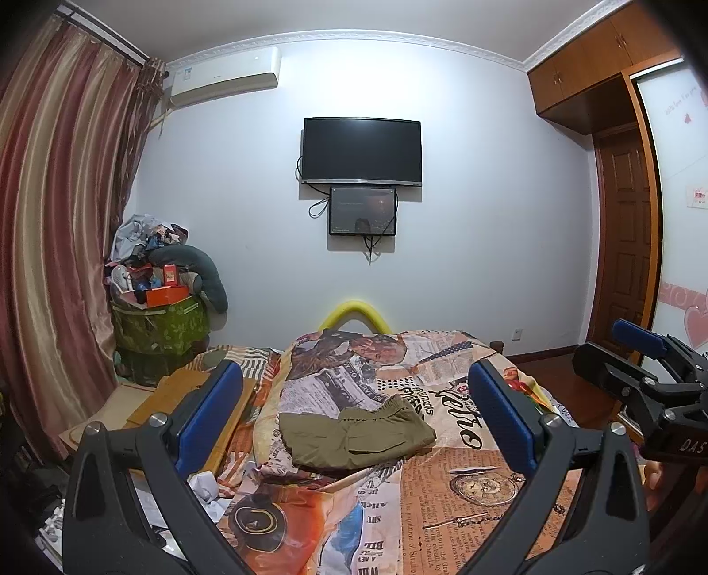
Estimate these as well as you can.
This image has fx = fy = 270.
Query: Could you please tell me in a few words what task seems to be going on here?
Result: Handling or folding clothing
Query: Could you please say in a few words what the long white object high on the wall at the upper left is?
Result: An air conditioner
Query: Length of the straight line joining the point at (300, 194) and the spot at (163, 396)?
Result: 1.33 metres
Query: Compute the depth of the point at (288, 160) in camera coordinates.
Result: 1.54 metres
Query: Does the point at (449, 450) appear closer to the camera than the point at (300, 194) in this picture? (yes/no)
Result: yes
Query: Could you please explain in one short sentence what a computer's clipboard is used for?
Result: It temporarily holds copied or cut data so that it can be pasted elsewhere.
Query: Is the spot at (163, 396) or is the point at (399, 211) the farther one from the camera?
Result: the point at (399, 211)
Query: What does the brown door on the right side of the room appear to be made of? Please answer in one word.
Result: Wood
